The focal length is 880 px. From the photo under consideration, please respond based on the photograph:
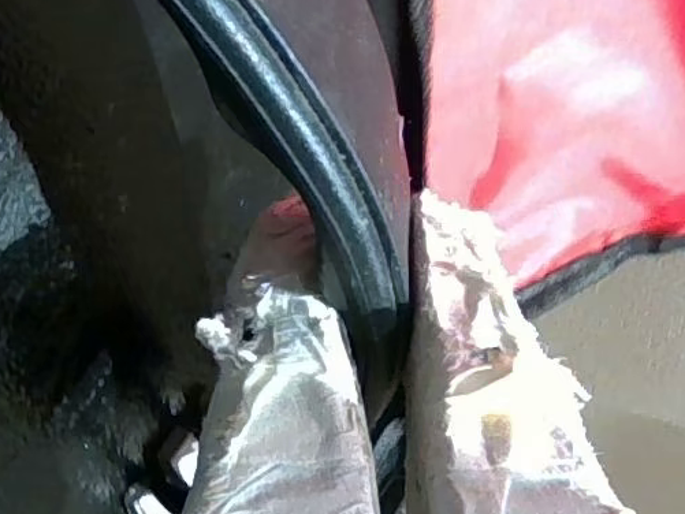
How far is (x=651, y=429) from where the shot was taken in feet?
1.497

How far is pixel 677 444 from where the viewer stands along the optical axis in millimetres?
456

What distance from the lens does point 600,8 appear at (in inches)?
9.32

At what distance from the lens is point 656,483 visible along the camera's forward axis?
1.583 ft

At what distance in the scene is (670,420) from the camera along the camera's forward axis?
1.461ft

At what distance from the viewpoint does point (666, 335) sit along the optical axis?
1.335ft

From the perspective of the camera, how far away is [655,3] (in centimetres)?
24.0
